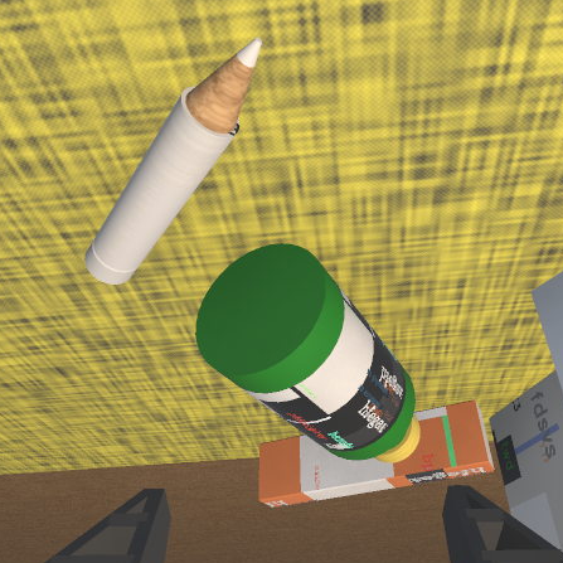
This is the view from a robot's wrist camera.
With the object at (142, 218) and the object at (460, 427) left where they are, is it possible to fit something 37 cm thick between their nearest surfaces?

No

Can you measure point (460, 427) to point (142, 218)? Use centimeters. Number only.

22

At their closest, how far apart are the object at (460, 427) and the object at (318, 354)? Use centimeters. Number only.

4

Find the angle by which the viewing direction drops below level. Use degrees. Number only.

37

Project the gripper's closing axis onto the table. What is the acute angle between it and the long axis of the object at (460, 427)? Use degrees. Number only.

25

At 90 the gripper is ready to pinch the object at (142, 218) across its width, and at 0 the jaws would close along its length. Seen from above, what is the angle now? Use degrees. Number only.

55

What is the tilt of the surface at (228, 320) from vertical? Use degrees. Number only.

0

